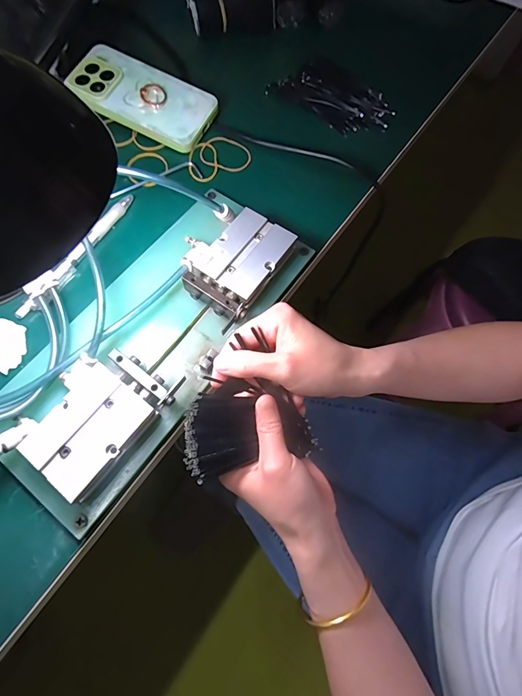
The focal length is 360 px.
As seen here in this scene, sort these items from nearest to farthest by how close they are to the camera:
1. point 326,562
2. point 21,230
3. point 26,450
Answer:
point 21,230 < point 26,450 < point 326,562

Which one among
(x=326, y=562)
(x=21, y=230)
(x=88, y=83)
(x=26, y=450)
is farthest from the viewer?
(x=88, y=83)

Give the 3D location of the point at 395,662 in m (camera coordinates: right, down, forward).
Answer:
(0.096, 0.226, 0.280)

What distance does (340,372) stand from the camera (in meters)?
0.263

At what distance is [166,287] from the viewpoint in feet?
0.957

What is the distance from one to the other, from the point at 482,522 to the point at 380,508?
141 mm

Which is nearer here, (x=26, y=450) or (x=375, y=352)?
(x=26, y=450)

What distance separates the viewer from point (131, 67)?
0.368m

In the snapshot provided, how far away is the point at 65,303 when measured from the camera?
0.971ft

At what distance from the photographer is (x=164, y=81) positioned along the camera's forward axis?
1.212 feet

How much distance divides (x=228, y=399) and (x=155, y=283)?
11.8 centimetres

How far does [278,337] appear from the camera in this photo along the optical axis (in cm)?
26.7

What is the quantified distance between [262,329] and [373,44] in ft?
2.075

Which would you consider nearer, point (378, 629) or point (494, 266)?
point (378, 629)

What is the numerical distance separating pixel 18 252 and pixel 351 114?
37.8cm

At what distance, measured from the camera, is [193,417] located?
0.257 meters

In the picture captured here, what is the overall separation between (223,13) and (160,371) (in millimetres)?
449

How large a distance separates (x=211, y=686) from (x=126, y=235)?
1385 mm

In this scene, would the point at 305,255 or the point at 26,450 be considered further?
the point at 305,255

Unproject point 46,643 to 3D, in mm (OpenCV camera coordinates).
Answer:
(-637, 870, 1106)

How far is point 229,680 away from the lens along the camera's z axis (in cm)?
116.3

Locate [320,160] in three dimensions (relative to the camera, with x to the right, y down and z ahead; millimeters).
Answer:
(59, -189, 356)

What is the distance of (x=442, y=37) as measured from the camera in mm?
544
